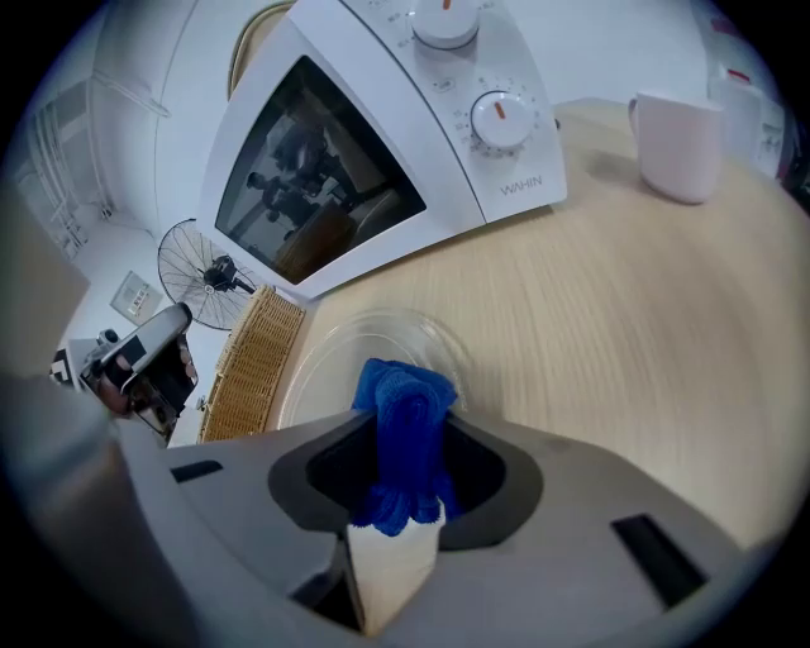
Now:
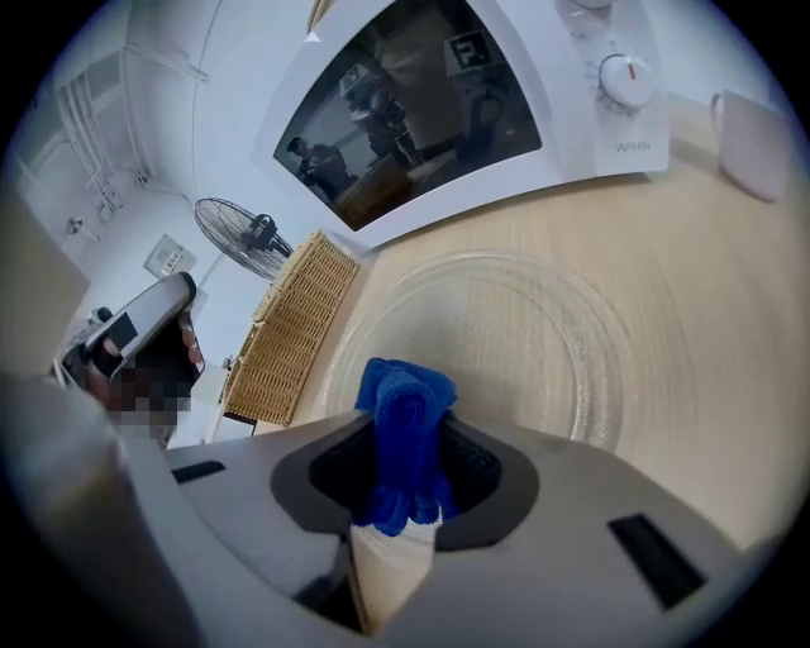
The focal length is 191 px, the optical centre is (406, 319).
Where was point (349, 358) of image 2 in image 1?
[293, 404]
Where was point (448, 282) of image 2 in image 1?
[360, 338]
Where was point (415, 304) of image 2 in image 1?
[337, 358]
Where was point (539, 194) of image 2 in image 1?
[442, 244]
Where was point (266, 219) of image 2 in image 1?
[227, 258]
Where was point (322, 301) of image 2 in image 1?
[272, 352]
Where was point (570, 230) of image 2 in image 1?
[456, 285]
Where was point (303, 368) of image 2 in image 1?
[261, 413]
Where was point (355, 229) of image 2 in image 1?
[295, 283]
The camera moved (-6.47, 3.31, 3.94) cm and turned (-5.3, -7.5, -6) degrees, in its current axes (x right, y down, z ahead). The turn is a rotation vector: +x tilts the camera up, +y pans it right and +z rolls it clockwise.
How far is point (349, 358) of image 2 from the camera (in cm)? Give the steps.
In image 1: (293, 404)
Lens distortion: too large to triangulate
Estimated depth ≈ 21.0 cm
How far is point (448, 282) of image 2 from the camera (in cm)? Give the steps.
In image 1: (360, 338)
Lens distortion: small
With the camera's turn undone = (360, 338) rotated by (5.3, 7.5, 6) degrees = (385, 317)
Disparity in x = 385 − 448 = -63 px
Pixels from centre = 385 − 406 = -21 px
Depth = (focal length × move right − pixels from centre × move ahead) ÷ disparity = (191 × (-6.47) − (-21) × 3.94) ÷ (-63) = (-1235.77 − (-82.74)) ÷ (-63) = -1153.03 ÷ (-63) = 18.3 cm
